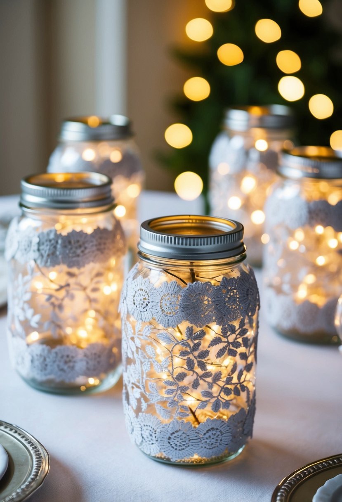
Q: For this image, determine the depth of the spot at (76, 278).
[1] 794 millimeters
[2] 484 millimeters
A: 1
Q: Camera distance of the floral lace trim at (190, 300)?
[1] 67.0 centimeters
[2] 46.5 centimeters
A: 1
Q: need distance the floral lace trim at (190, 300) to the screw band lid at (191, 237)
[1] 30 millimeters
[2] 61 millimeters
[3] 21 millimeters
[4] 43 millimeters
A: 4
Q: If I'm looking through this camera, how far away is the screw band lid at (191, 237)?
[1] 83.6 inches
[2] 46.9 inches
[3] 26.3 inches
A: 3
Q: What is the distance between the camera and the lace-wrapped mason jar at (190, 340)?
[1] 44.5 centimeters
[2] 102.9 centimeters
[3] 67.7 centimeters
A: 3
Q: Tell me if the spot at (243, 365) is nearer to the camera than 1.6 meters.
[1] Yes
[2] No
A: 1
